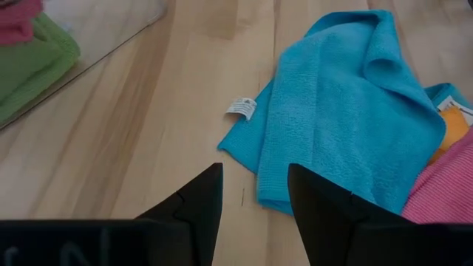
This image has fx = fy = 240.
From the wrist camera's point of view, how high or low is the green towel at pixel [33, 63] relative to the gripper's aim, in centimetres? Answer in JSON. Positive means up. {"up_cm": 4.5}
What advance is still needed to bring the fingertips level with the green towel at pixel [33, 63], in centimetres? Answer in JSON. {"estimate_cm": 8.4}
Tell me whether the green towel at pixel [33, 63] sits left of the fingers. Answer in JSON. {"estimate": true}
